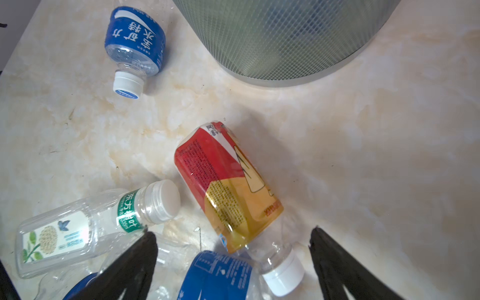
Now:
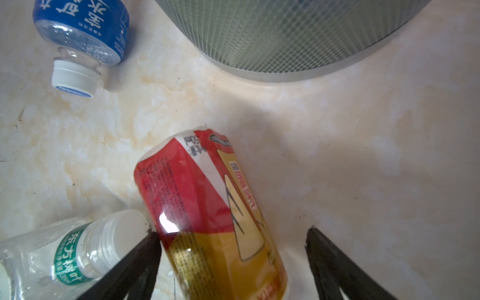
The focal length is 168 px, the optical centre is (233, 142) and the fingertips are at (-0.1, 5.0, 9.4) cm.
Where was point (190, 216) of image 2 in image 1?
[216, 170]
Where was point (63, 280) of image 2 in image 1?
[123, 226]
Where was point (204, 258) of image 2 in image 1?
[229, 193]
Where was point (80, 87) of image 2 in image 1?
[133, 90]
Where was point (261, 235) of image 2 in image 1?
[262, 180]
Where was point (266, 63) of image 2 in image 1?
[269, 74]
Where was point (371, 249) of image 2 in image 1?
[344, 200]
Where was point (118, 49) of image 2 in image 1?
[158, 64]
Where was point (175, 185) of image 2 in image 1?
[205, 155]
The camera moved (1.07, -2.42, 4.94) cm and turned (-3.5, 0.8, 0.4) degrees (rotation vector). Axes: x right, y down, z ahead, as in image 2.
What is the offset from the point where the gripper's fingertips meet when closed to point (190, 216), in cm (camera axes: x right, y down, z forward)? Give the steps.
Same point in image 1: (216, 170)
Lens distortion: small
Corrected for the turn = (216, 170) rotated by (3.5, -0.8, -0.4) degrees = (214, 160)
Parallax in y = 160 - 216 = -56 px
Pixels from centre = 160 - 142 = 18 px
Depth = (focal length * move down - pixels from centre * move ahead) / parallax = (168 * (-2.42) - 18 * 4.94) / (-56) = (-406.56 - 88.92) / (-56) = -495.48 / (-56) = 8.8 cm
Right of the camera ≈ -2.2 cm
Down from the camera ≈ 3.6 cm
Offset = (right, down, depth) - fingertips = (-2.2, 3.6, 8.8) - (-0.1, 5.0, 9.4) = (-2.1, -1.4, -0.6) cm
Between the fingers? maybe
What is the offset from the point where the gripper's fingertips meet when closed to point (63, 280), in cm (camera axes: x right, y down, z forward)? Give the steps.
Same point in image 1: (123, 226)
Lens distortion: small
Corrected for the turn = (123, 226) rotated by (3.5, -0.8, -0.4) degrees = (123, 215)
Parallax in y = 215 - 280 = -65 px
Pixels from centre = 215 - 142 = 73 px
Depth = (focal length * move down - pixels from centre * move ahead) / parallax = (168 * (-2.42) - 73 * 4.94) / (-65) = (-406.56 - 360.62) / (-65) = -767.18 / (-65) = 11.8 cm
Right of the camera ≈ -11.9 cm
Down from the camera ≈ 9.1 cm
Offset = (right, down, depth) - fingertips = (-11.9, 9.1, 11.8) - (-0.1, 5.0, 9.4) = (-11.8, 4.1, 2.4) cm
Between the fingers? no
